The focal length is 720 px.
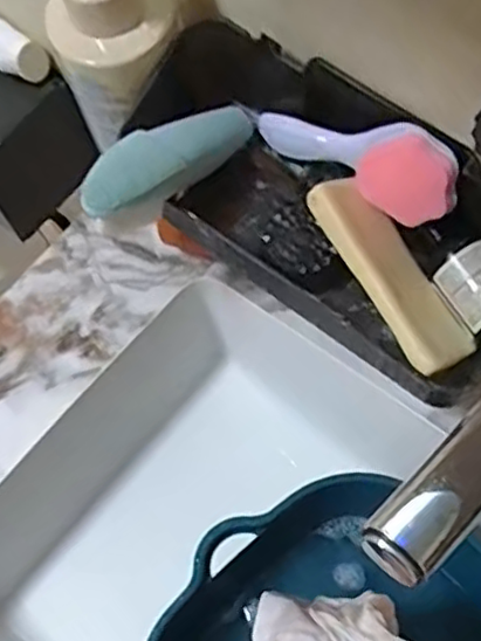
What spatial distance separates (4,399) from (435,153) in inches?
12.96

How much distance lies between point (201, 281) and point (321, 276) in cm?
12.7

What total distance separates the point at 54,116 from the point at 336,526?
0.469 meters

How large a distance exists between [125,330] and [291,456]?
0.179 meters

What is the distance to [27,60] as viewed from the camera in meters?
0.728

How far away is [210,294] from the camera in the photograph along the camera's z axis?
55.5 centimetres

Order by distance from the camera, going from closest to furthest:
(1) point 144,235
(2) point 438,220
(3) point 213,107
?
(2) point 438,220 < (3) point 213,107 < (1) point 144,235

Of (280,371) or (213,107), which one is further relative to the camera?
(280,371)

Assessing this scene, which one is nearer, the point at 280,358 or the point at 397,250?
the point at 397,250

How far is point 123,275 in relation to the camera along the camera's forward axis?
560 millimetres

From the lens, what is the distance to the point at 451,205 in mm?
424

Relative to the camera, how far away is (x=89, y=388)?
52.0 centimetres

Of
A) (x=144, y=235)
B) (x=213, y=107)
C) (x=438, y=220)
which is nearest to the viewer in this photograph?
(x=438, y=220)

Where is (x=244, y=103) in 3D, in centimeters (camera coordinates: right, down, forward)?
(0.4, -13.7, 51.0)

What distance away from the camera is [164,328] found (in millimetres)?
540

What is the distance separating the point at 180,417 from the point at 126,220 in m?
0.197

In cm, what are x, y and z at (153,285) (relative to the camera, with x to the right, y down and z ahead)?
(-6.3, -2.3, 55.3)

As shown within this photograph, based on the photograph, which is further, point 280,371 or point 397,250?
point 280,371

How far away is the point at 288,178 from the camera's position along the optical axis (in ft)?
1.674

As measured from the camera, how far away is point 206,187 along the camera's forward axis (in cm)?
49.4

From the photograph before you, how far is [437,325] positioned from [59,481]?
304mm

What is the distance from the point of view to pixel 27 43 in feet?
2.366

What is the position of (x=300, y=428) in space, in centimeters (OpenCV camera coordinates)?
(5.1, 9.2, 60.2)
